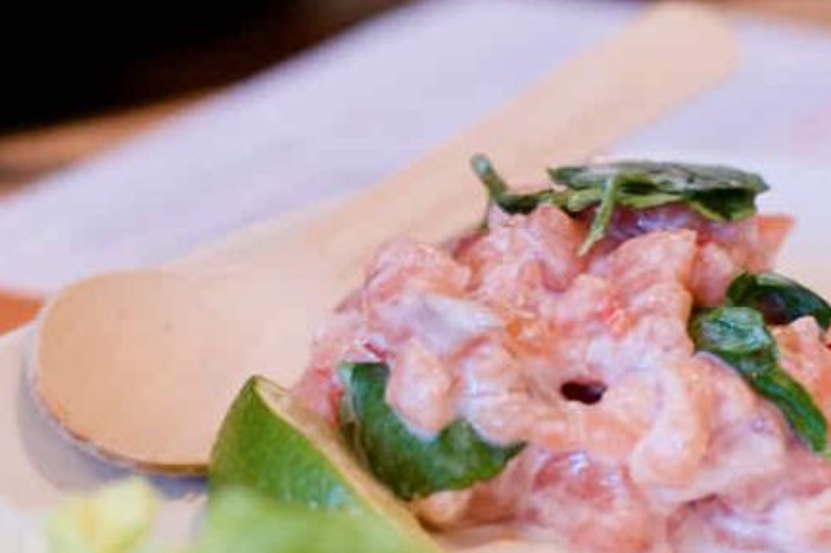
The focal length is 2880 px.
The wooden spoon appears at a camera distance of 412 mm.
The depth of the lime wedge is 358 mm.
